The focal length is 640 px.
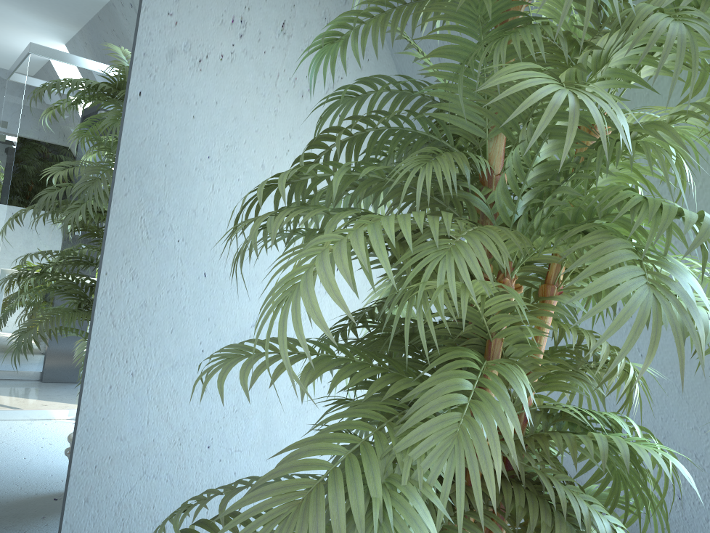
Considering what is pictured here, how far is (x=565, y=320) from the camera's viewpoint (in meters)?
1.32

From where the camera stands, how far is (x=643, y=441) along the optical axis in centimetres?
97

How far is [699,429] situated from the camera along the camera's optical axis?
6.49ft

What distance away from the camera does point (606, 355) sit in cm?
110

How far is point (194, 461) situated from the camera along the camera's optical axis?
75.5 inches

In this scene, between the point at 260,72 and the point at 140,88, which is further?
the point at 260,72

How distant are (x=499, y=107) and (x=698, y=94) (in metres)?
0.80

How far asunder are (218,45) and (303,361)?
39.4 inches

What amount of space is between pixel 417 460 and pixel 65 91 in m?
1.38

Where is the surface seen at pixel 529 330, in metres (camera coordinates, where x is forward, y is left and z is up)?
(0.86, -0.23, -0.08)

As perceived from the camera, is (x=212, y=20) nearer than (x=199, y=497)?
No

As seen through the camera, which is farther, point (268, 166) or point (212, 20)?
point (268, 166)

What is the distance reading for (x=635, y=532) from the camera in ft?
8.21

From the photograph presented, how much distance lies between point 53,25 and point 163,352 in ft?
2.96

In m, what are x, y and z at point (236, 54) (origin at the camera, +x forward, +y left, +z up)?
(1.88, 0.35, 0.62)

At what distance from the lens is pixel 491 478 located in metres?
0.75

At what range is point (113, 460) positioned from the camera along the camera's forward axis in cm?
178

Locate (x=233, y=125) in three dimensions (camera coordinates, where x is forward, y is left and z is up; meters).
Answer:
(1.89, 0.36, 0.41)

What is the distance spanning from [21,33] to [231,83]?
1.79 ft

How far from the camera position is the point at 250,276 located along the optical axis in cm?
196

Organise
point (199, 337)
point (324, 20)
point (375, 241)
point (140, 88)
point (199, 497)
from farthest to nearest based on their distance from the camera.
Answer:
point (324, 20) > point (199, 337) > point (140, 88) > point (199, 497) > point (375, 241)

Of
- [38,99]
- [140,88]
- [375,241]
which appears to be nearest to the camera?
[375,241]

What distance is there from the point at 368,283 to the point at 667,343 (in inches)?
37.4
